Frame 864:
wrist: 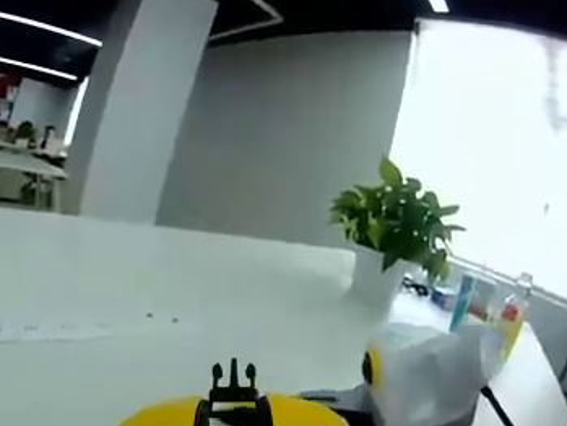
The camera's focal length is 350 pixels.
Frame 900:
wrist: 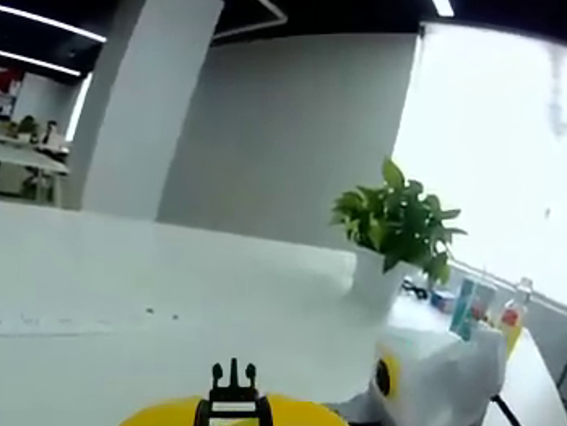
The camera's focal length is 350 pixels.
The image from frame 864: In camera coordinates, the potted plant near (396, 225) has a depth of 0.83 m.
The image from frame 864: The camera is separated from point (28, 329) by 0.25 m.
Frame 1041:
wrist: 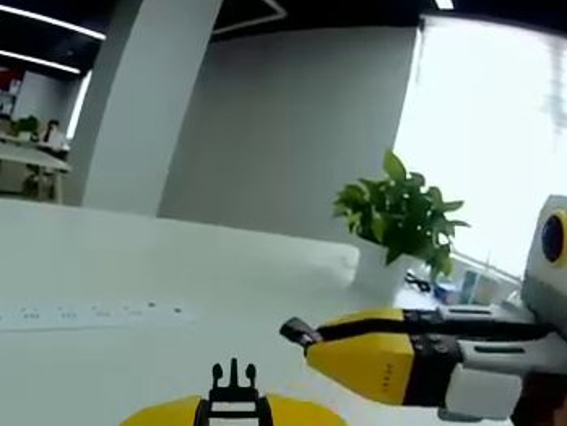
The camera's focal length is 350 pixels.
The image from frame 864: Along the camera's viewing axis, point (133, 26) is 2.22 m out.
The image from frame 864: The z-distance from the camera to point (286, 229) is 2.95 m.
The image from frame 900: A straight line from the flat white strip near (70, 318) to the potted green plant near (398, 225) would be 0.74 m long.
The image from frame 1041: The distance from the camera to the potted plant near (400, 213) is 0.84 m.
